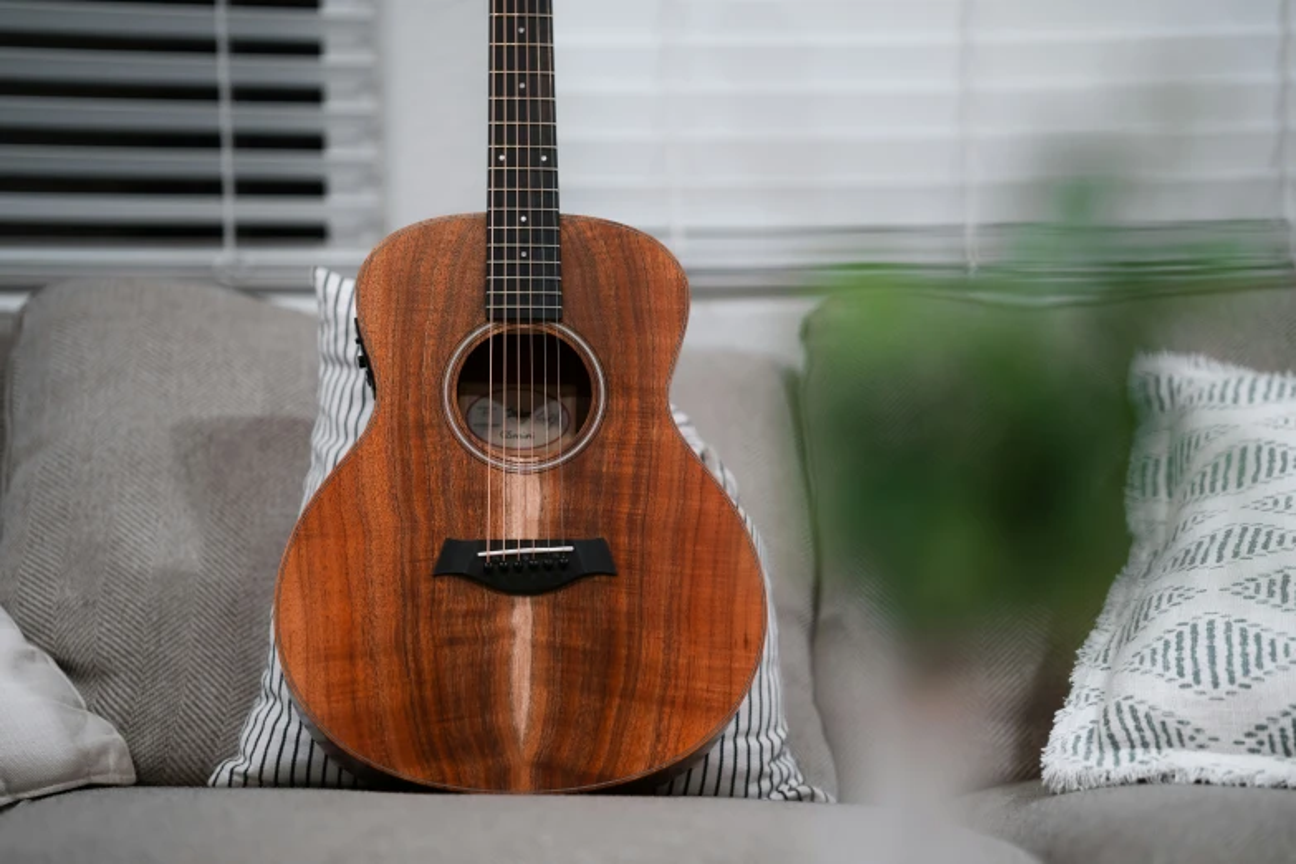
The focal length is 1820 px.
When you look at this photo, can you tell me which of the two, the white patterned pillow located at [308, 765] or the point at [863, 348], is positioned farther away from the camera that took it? white patterned pillow located at [308, 765]
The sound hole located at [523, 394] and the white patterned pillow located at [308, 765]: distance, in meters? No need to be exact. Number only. 0.4
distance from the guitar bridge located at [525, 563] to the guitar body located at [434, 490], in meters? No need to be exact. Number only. 0.1
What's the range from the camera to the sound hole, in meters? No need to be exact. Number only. 1.4
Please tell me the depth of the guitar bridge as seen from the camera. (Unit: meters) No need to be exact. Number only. 1.4
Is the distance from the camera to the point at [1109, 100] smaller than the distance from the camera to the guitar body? yep
